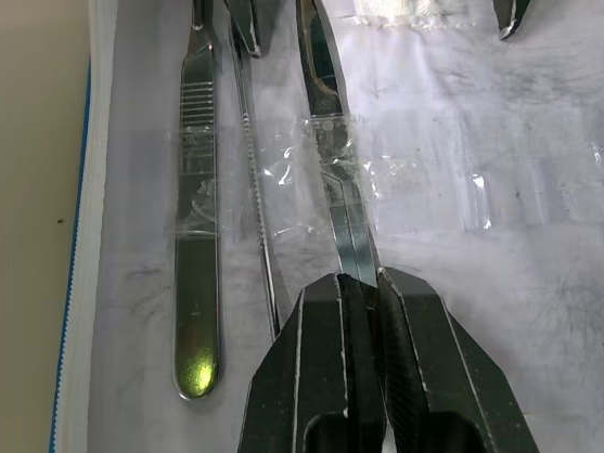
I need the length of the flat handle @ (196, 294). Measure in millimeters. Along its longest axis, the flat handle @ (196, 294) measures 97 mm.
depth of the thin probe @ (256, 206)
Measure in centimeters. Along the camera's viewing axis, the thin probe @ (256, 206) is 10.6 cm out.
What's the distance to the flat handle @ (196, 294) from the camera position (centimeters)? The z-distance from the camera to the flat handle @ (196, 294) is 10.1 cm.
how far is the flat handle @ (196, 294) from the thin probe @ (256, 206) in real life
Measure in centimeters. The distance of the thin probe @ (256, 206) from the flat handle @ (196, 294) is about 2.6 cm.
